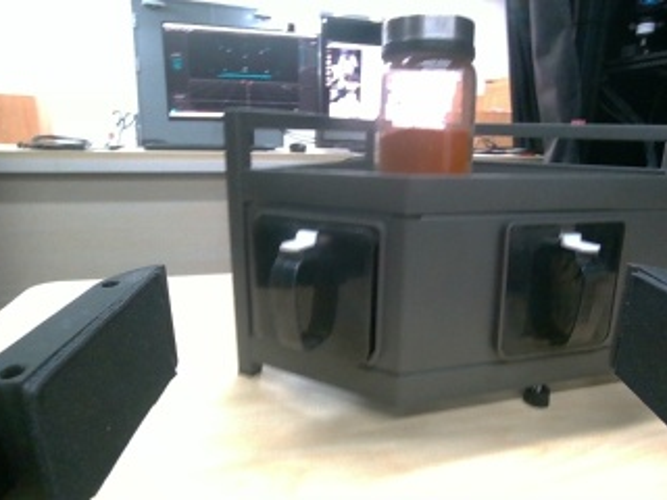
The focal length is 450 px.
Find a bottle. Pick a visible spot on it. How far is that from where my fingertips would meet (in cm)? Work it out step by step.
Where the fingertips would meet: pixel (387, 276), depth ~ 11.2 cm
Bottle: pixel (428, 107), depth ~ 26.2 cm
Ahead = object depth - fingertip depth = 26.2 - 11.2 = 15.0 cm
Right of the fingertips ~ 3.8 cm
Down from the fingertips ~ -9.0 cm
Total distance = sqrt(ahead**2 + right**2 + down**2) = sqrt(15.0**2 + 3.8**2 + (-9.0)**2) = 17.9 cm
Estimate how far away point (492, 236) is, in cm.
20.7
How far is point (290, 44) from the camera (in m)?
1.851
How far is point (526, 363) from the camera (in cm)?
23.0
